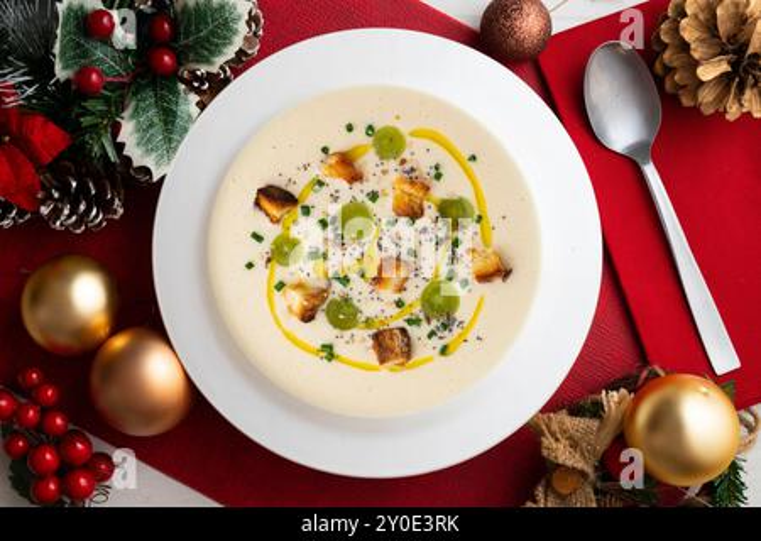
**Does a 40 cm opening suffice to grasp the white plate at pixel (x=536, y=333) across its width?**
Yes

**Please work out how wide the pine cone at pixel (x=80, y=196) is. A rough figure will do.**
5 cm

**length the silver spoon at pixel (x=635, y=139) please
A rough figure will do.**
20 cm

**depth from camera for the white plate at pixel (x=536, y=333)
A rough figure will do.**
71 cm

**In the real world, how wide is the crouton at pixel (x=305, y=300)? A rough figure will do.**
2 cm

